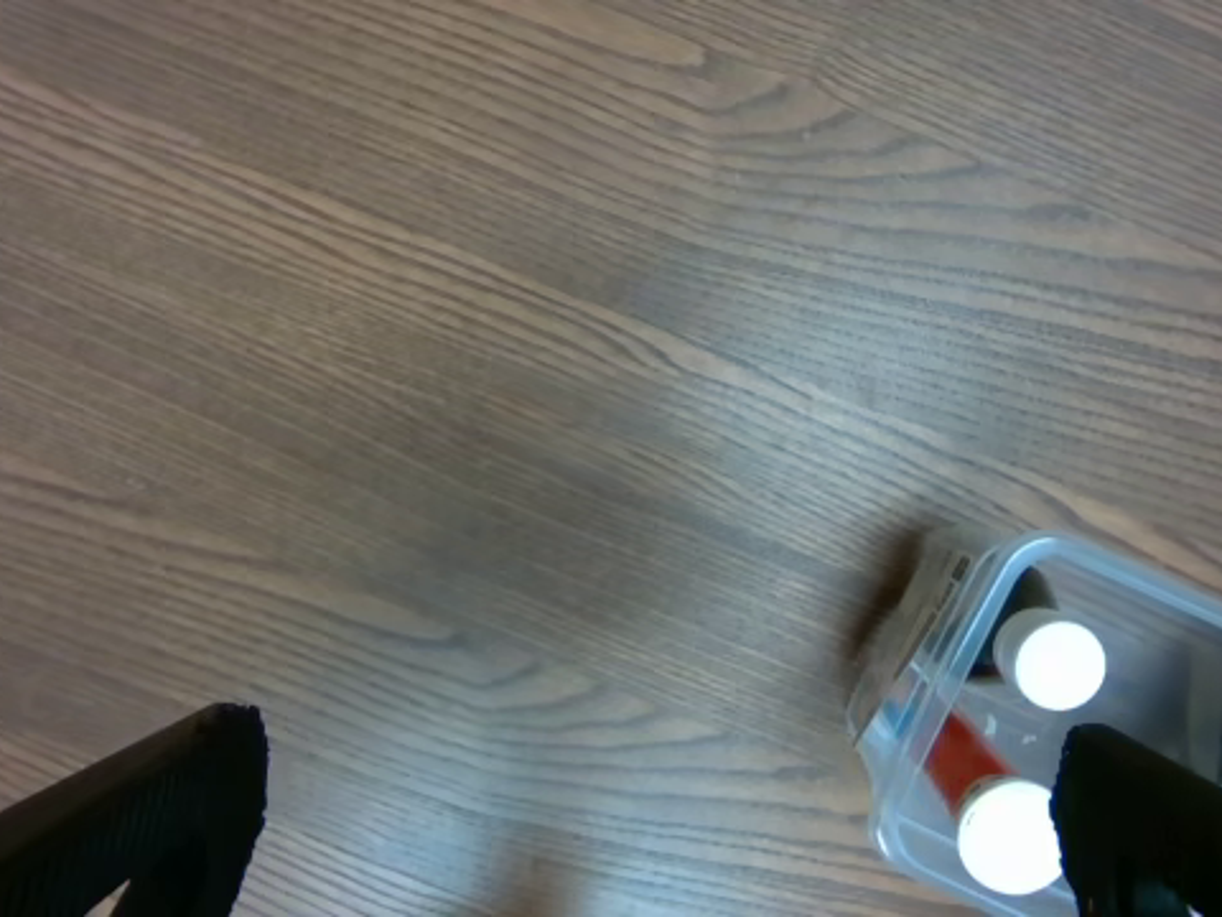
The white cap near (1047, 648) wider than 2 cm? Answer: yes
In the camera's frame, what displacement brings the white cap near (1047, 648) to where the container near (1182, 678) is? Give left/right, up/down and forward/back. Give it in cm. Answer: 10.8 cm right, then 3.7 cm down, then 10.0 cm forward
